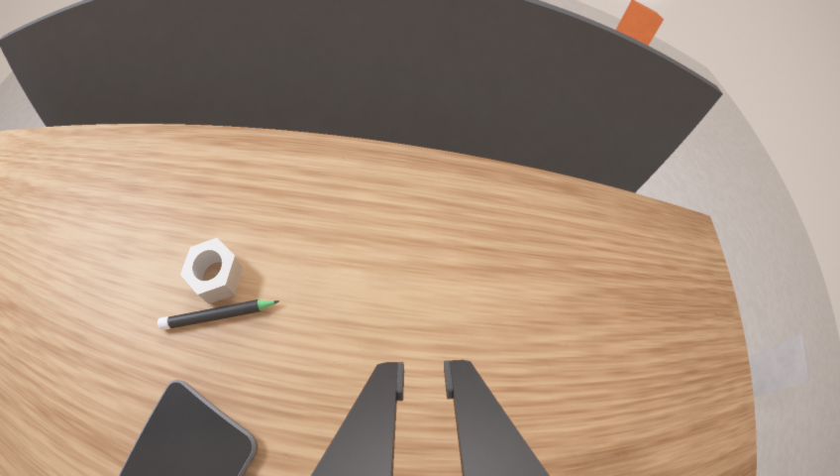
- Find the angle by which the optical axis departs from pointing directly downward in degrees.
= 31
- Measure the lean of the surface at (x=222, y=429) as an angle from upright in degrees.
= 90
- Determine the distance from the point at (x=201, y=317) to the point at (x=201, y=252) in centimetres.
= 5
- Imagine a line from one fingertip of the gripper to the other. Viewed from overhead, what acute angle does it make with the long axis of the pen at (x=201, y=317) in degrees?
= 16
